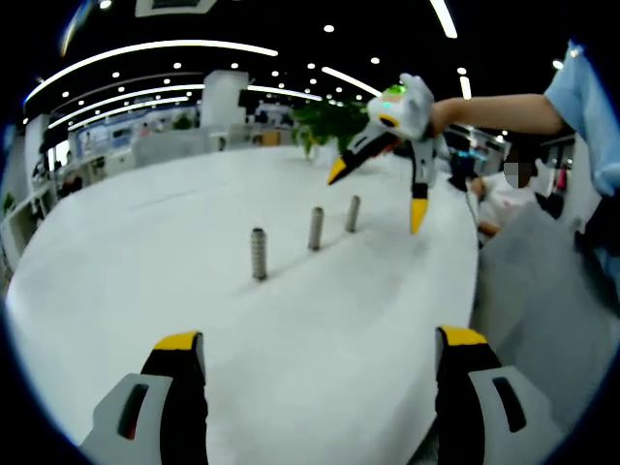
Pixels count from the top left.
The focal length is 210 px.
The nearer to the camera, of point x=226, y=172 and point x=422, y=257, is point x=422, y=257.
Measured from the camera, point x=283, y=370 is 12.9 cm away.
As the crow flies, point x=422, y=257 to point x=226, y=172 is 58.1 cm.
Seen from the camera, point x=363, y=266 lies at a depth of 25.0 cm.
